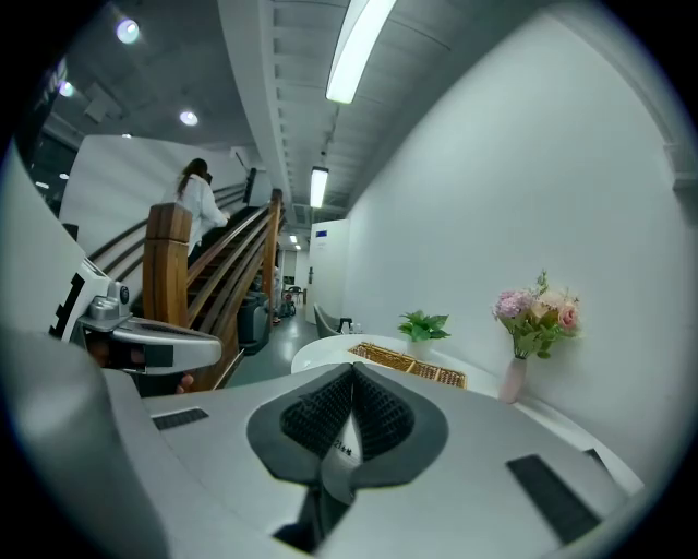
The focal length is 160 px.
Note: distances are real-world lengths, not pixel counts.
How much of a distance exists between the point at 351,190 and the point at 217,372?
130.93 inches

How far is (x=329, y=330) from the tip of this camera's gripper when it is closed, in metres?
1.119

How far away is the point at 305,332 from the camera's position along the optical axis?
2865 millimetres

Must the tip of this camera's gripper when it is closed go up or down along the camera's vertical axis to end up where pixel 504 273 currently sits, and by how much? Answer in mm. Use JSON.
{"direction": "up", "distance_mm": 82}

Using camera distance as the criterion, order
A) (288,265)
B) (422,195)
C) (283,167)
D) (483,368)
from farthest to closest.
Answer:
(288,265), (283,167), (422,195), (483,368)

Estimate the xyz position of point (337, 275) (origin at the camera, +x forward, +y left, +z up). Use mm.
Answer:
(2934, 260, 113)

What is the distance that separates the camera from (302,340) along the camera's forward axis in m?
2.506

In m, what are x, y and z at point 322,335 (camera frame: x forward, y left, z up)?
(1.246, 0.233, -0.419)

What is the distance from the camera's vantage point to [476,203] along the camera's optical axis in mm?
550

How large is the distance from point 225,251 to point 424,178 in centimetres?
168.3

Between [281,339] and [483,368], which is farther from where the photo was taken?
[281,339]

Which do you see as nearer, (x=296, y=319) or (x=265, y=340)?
(x=265, y=340)

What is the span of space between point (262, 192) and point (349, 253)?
11.890 feet

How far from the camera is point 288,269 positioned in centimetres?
397.3

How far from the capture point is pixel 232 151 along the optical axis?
283.6 centimetres

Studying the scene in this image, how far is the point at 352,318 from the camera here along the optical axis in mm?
2168

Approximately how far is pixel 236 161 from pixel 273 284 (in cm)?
351.4

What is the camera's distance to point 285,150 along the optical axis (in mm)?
1788

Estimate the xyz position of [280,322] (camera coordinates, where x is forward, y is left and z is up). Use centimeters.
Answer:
(317.8, 145.7, -83.0)

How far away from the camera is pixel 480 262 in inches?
21.15

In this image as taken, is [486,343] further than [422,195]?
No

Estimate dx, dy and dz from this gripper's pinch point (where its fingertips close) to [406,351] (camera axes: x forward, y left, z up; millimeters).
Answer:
(540, -234, -236)

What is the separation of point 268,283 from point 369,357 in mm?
2481

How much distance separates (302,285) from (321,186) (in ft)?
7.860

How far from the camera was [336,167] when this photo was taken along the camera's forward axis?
2.225m

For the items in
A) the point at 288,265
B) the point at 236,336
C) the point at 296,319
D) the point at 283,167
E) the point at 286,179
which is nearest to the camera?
the point at 236,336

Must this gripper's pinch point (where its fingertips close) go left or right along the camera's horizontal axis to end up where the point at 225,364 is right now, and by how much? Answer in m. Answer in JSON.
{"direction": "left", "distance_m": 1.201}
